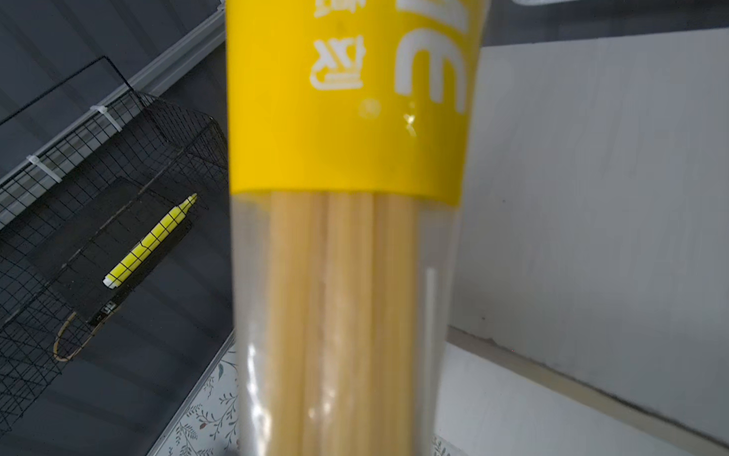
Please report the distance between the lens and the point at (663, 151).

15.4 cm

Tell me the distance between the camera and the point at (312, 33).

6.3 cm

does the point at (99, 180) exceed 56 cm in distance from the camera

No

